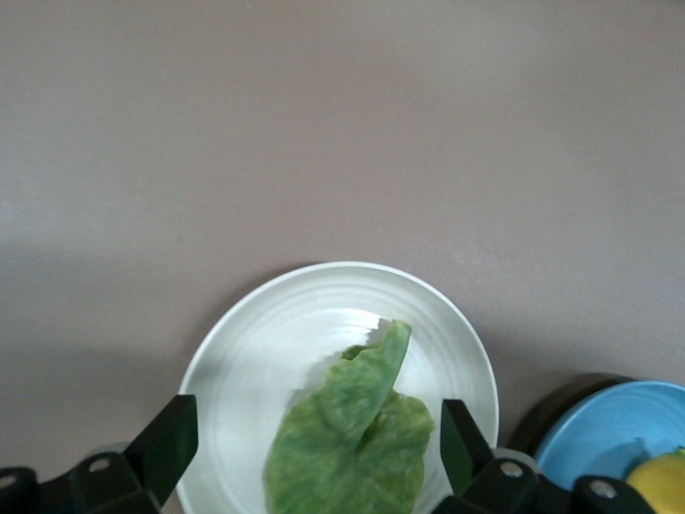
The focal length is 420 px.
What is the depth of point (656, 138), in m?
0.332
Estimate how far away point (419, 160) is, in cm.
28.7
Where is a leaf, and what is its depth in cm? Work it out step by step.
Position in the image: (348, 449)
Endpoints: (285, 417), (430, 417)
Size in the image = 430 − 285 = 145 px
Actual size ≈ 9.3 cm
Distance = focal length × actual size ÷ size in the image = 420 × 9.3 ÷ 145 = 26.9 cm
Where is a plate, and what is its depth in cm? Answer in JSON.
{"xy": [272, 347], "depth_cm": 25.6}
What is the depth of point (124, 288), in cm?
24.6
